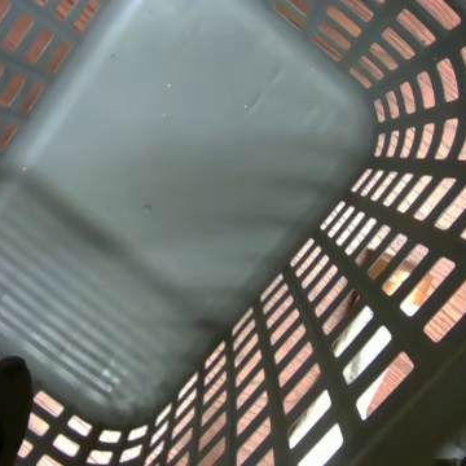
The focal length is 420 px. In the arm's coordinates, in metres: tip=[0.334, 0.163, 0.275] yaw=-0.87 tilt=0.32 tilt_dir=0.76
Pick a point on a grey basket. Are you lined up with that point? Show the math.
Grey basket: pixel (154, 194)
Where the gripper would land: (251, 232)
Gap right in the image: about -0.080 m
Gap up in the image: about 0.031 m
Image right, in the arm's axes = (cos(yaw), sin(yaw)) = (cos(-0.87), sin(-0.87)) = (0.645, -0.764)
Image up, in the arm's axes = (-sin(yaw), cos(yaw)) = (0.764, 0.645)
Move = gap right * image right + gap up * image up = -0.080 * (0.645, -0.764) + 0.031 * (0.764, 0.645) = (-0.028, 0.081) m
Target = tip + move = (0.334, 0.163) + (-0.028, 0.081) = (0.306, 0.244) m
Distance to move = sqrt((-0.028)^2 + 0.081^2) = 0.086 m
Lined up (within 0.02 m)? 0.086 >= 0.02, so no
